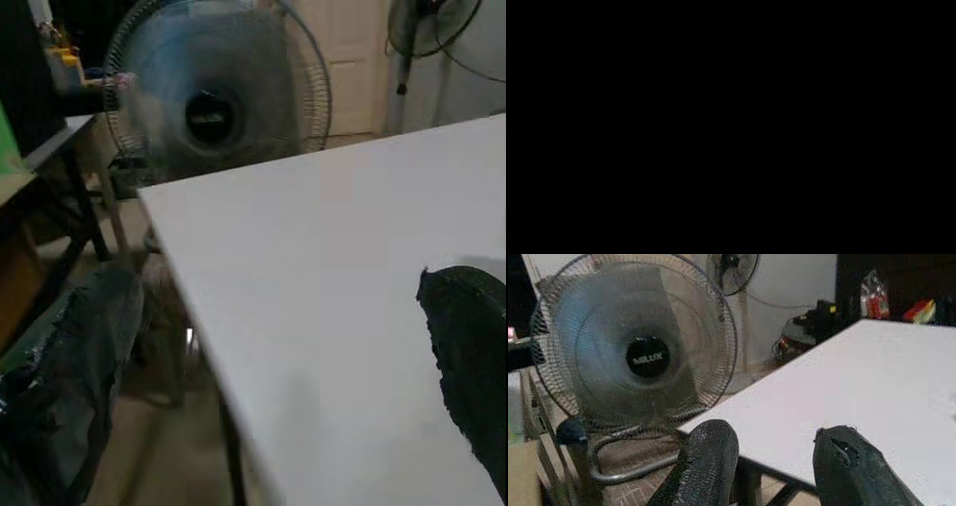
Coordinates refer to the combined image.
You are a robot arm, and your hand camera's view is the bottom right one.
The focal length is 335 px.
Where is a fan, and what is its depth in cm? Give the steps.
Position in the image: (635, 342)
Edge pixels: (548, 391), (716, 286)
Apparent span = √((716 − 548)² + (391 − 286)²) = 198 px
Physical span ≈ 43.7 cm
Depth = focal length × physical span ÷ apparent span = 335 × 43.7 ÷ 198 = 73.9 cm
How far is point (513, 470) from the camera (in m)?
0.419
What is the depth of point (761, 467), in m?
0.374
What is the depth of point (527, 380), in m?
0.667
